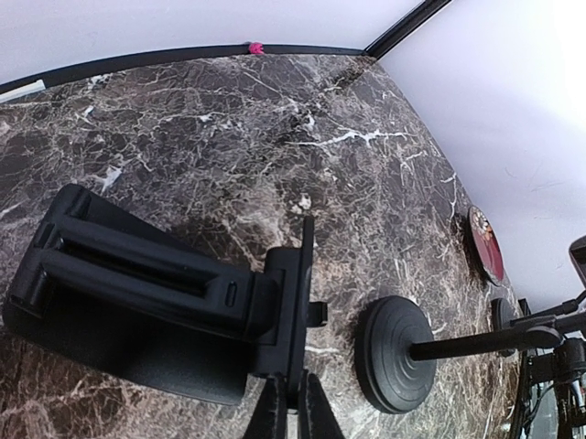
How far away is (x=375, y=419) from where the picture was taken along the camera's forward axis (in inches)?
8.68

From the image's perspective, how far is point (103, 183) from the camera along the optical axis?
170 millimetres

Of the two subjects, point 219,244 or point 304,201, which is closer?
point 219,244

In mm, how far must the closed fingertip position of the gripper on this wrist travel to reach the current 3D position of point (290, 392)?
12

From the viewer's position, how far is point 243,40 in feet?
1.11

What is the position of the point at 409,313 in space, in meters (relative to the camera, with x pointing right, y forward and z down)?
(0.116, 0.270, 0.086)

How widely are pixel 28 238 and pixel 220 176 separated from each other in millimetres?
139

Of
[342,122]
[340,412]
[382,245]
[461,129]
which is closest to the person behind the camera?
[340,412]

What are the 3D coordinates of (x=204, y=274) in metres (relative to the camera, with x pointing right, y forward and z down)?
(-0.024, 0.091, 0.016)

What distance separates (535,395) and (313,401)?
0.76 metres

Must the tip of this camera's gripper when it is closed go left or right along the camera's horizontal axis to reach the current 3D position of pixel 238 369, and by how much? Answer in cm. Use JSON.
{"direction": "left", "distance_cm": 2.2}

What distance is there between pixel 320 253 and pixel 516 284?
68.6 centimetres

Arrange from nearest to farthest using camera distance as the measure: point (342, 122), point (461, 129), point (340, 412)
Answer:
point (340, 412), point (342, 122), point (461, 129)

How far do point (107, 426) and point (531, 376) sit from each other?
73.2cm

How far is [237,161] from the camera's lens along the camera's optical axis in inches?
9.54

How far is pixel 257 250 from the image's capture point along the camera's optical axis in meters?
0.22

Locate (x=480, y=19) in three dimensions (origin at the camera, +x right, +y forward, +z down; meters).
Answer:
(0.399, 0.466, -0.412)

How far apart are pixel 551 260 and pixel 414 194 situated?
49.5cm

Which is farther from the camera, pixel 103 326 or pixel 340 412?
pixel 340 412

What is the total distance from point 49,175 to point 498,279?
651 mm

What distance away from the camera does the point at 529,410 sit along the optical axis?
0.43 meters

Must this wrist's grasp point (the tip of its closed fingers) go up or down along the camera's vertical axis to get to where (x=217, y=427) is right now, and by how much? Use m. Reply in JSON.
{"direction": "down", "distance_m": 0.066}

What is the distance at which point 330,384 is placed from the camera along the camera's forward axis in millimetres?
211

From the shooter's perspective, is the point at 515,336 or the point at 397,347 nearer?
the point at 515,336

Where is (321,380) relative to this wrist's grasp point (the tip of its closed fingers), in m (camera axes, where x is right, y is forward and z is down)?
(0.024, 0.116, 0.062)

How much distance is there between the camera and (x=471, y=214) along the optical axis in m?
0.50

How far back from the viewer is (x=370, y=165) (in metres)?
0.36
